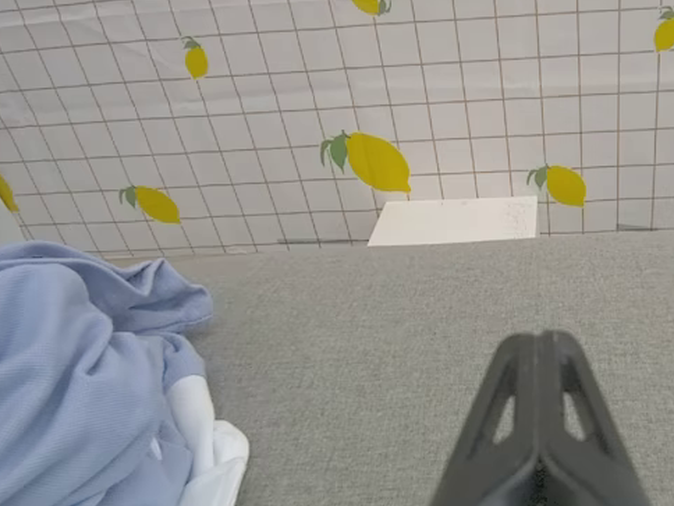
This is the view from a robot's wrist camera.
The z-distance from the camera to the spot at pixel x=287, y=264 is 18 inches.
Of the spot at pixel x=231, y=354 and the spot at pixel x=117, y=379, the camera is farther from the spot at pixel x=231, y=354.
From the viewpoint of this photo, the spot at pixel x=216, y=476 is 11 inches away.
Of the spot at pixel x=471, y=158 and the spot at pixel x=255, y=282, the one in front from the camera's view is the spot at pixel x=255, y=282.
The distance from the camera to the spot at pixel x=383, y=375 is 13 inches.
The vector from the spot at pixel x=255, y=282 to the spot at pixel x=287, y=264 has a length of 1 inch.
